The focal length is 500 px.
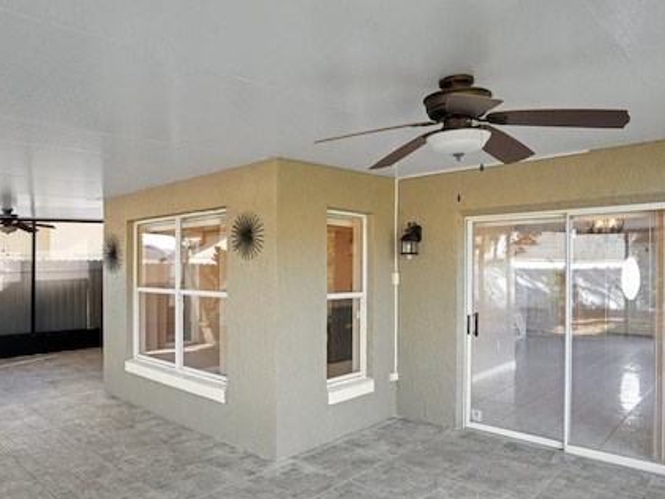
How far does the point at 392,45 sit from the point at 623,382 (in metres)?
3.69

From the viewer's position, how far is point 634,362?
4.24 meters

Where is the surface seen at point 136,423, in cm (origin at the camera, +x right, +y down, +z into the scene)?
(-203, 181, 505)

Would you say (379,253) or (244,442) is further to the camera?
(379,253)

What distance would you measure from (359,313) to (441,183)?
4.97 ft

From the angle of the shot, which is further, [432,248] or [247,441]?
[432,248]

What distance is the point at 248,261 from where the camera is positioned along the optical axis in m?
4.37

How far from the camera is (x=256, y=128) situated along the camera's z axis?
332cm

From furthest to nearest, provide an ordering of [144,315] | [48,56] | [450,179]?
[144,315] > [450,179] > [48,56]

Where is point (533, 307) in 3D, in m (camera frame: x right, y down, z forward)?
(1.87, 0.55, 4.85)

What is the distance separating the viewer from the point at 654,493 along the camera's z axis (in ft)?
11.9

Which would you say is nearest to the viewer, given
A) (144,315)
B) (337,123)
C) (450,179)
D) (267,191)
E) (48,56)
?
(48,56)

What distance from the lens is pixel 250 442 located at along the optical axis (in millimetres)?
4299

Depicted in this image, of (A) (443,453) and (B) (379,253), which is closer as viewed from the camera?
(A) (443,453)

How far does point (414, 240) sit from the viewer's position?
508 cm

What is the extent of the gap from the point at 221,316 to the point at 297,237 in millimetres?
1256

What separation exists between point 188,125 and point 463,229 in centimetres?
291

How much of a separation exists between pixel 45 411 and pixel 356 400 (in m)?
3.57

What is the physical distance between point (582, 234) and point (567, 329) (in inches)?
32.7

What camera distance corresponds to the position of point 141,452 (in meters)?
4.27

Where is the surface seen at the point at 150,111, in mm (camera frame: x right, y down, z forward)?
(-1073, -811, 2920)

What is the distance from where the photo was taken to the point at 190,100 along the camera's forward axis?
108 inches

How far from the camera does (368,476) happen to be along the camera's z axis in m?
3.83
